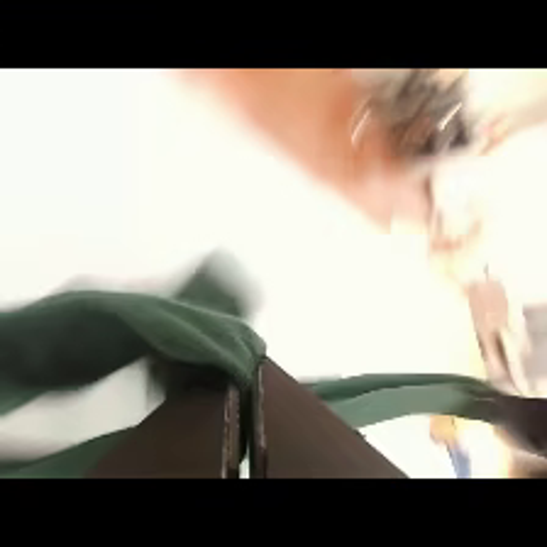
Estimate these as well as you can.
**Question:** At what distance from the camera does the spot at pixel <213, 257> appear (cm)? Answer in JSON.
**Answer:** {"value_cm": 67.2}

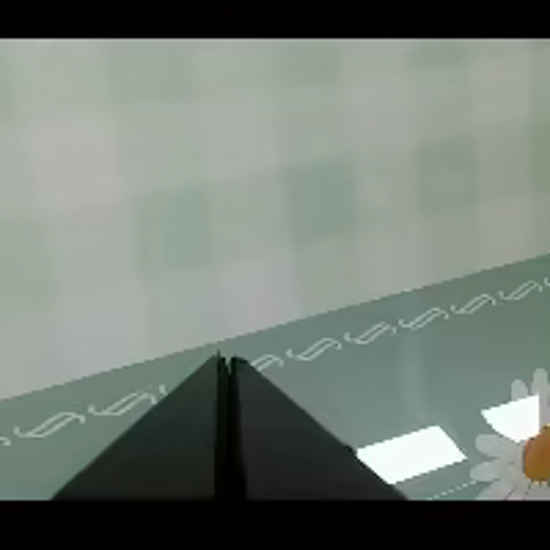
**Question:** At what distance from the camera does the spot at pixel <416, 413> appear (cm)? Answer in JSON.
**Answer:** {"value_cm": 39.4}

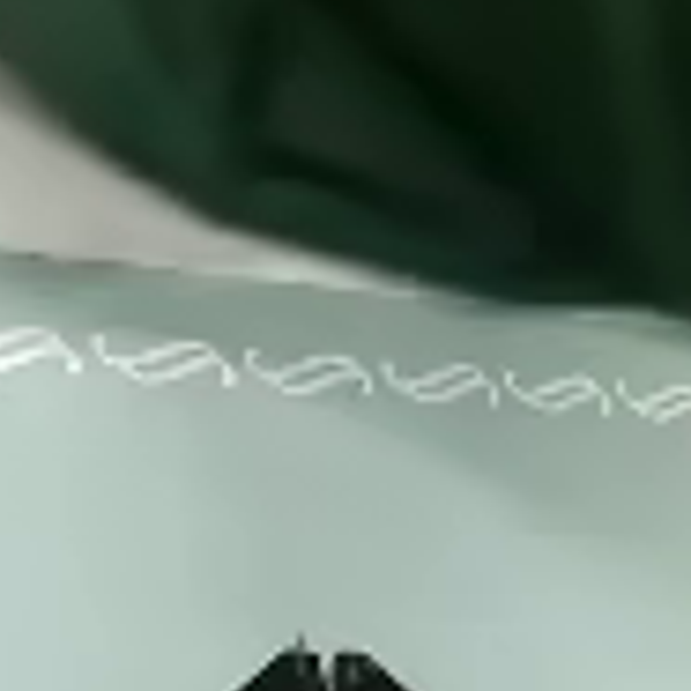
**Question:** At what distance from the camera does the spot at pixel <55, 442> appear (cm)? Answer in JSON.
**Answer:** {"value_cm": 34.1}

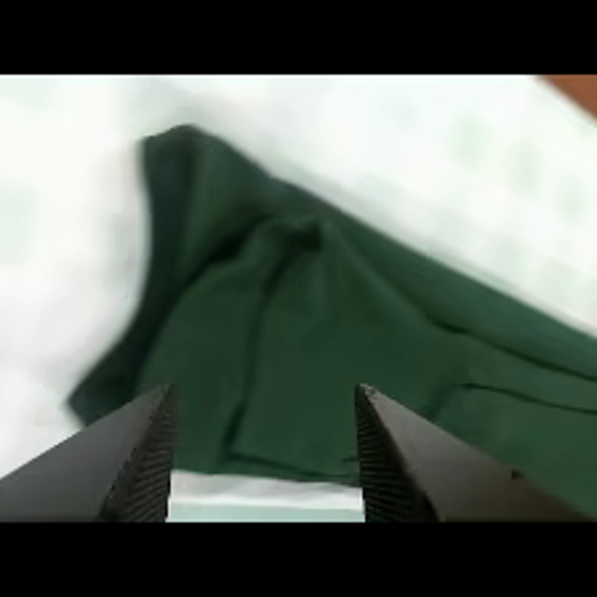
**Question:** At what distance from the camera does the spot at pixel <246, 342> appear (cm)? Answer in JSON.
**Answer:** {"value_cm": 39.0}

